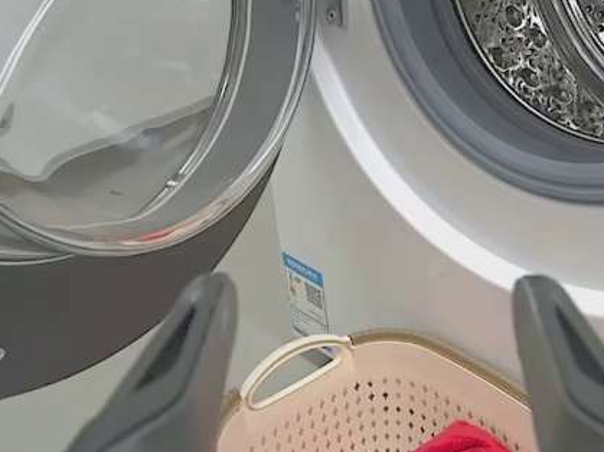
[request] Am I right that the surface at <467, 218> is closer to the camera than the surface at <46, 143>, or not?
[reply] No
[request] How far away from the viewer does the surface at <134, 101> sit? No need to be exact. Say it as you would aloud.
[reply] Four hundred eight millimetres
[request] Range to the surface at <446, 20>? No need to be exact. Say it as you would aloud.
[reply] Five hundred thirteen millimetres
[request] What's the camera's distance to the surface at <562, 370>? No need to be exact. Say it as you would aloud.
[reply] Ninety-four millimetres
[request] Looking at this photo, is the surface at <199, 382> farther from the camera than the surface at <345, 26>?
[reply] No
